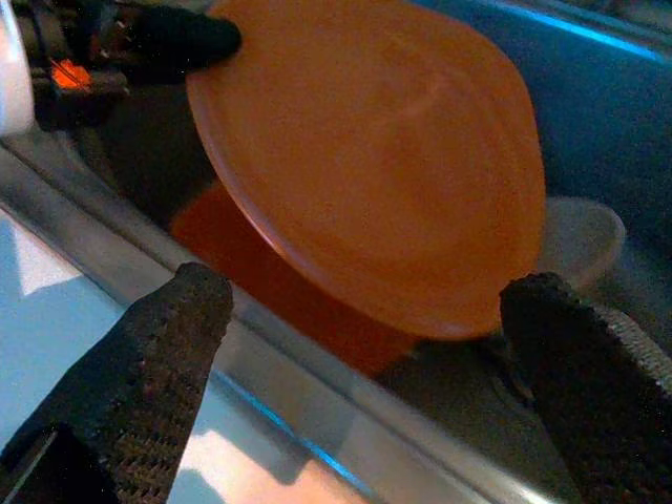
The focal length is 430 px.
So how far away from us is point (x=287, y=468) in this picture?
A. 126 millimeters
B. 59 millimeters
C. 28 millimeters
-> A.
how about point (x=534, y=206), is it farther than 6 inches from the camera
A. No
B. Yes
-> B.
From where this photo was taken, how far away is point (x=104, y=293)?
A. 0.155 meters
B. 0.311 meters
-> A.
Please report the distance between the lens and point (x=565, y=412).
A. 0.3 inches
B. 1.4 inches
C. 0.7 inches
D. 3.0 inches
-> D.
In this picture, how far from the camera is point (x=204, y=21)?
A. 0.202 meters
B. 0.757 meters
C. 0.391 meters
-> A.
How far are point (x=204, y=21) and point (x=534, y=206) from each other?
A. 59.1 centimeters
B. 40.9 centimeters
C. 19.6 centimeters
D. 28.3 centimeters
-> C.
